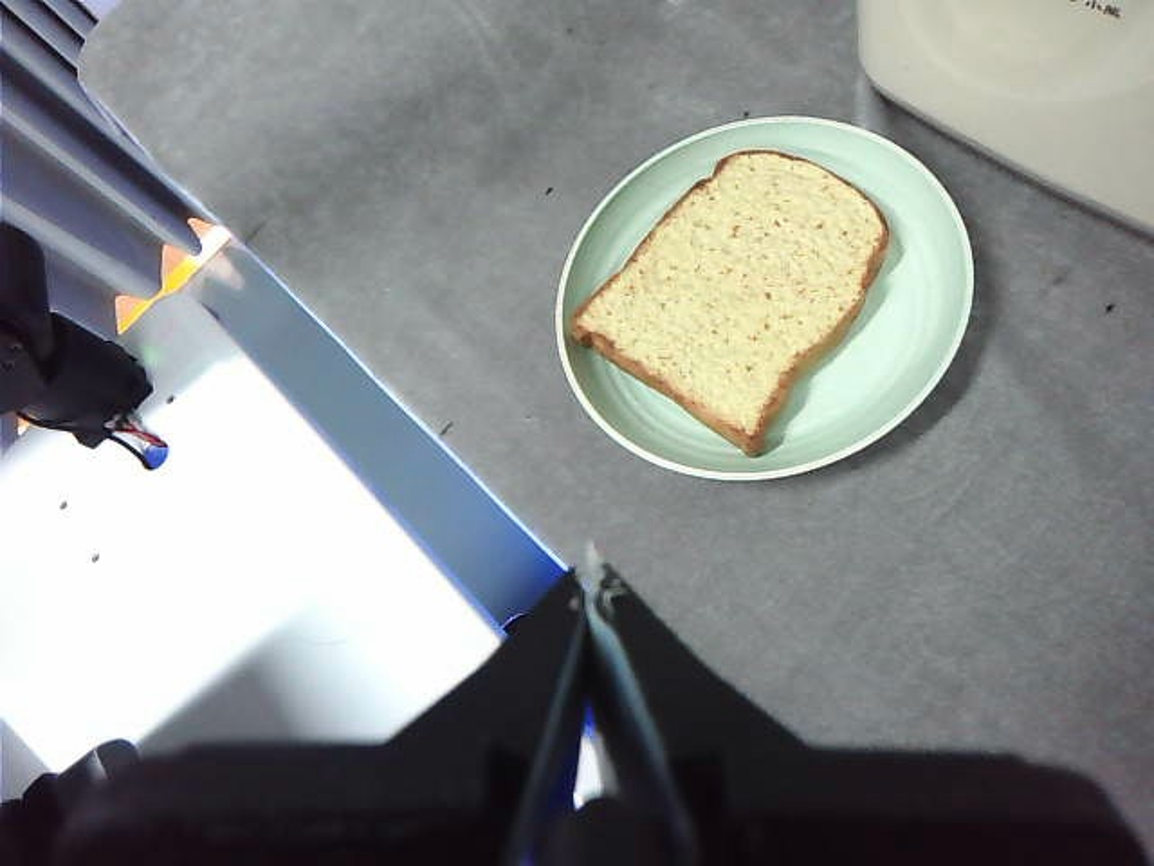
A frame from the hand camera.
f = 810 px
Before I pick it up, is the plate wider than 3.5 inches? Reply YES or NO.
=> YES
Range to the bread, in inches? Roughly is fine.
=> Maybe 16 inches.
